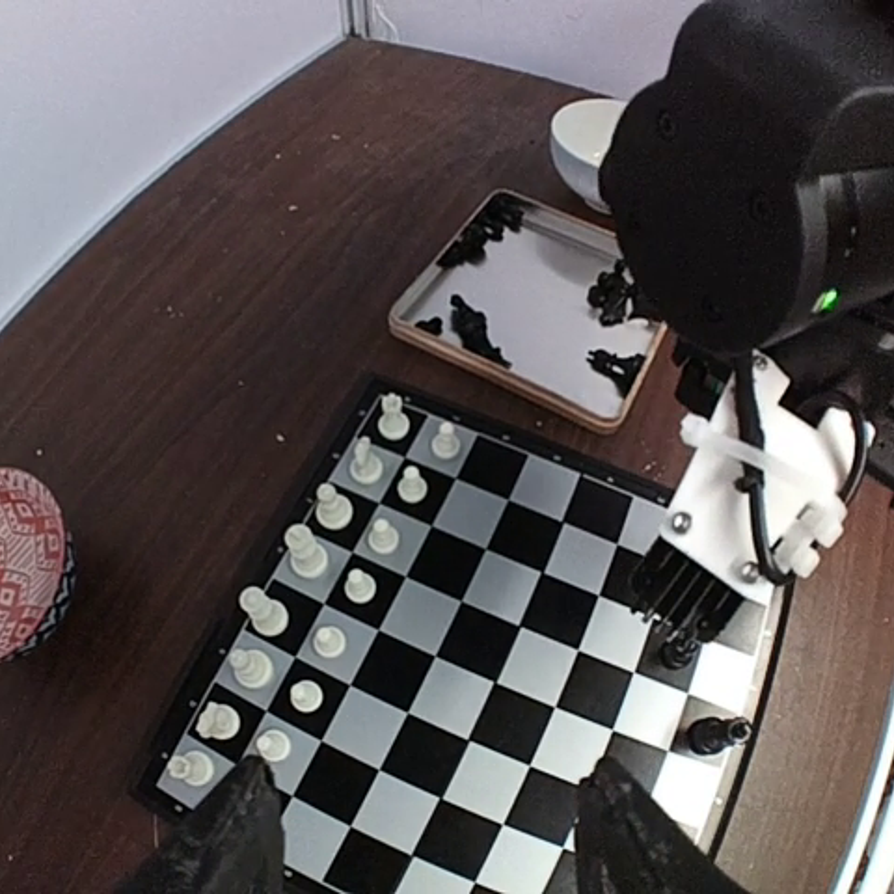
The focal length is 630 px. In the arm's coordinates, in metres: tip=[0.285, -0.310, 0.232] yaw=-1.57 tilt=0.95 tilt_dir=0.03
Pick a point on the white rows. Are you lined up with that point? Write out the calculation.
White rows: pixel (306, 552)
Spot straight below the gripper: (443, 794)
Error right in the image ≈ -0.065 m
Error up in the image ≈ 0.112 m
Image right, in the arm's axes = (cos(yaw), sin(yaw)) = (cos(-1.57), sin(-1.57)) = (0.001, -1.000)
Image up, in the arm's axes = (-sin(yaw), cos(yaw)) = (1.000, 0.001)
Move = error right × image right + error up × image up = -0.065 × (0.001, -1.000) + 0.112 × (1.000, 0.001) = (0.112, 0.065) m
New position = tip + move = (0.285, -0.310) + (0.112, 0.065) = (0.397, -0.245) m
Distance to move = √(0.112² + 0.065²) = 0.129 m
Lined up (within 0.02 m)? 0.129 ≥ 0.02, so no
